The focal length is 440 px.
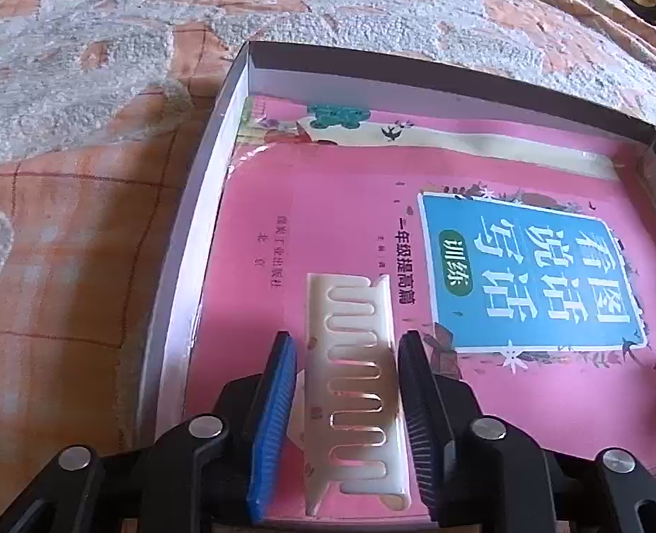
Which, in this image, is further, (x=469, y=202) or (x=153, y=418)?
(x=469, y=202)

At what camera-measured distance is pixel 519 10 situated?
41.5 cm

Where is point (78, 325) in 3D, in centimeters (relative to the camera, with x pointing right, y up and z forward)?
(-9.8, -2.5, 15.1)

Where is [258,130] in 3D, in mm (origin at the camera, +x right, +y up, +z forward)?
(-38, 73, 225)

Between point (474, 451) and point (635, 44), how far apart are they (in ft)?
2.051

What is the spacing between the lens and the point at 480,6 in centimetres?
39.7

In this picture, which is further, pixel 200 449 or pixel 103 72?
pixel 103 72

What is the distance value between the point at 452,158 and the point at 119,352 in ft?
0.632

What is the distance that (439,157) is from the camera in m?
0.230

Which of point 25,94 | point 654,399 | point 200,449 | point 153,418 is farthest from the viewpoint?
point 25,94

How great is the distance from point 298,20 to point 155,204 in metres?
0.201

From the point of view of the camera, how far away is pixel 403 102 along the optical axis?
244 millimetres

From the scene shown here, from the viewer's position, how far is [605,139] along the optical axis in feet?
0.834

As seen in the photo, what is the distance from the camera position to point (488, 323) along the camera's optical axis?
0.173 meters

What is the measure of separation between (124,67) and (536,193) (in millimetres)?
269

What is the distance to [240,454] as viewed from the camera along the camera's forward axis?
0.074 metres

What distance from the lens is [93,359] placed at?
0.146m
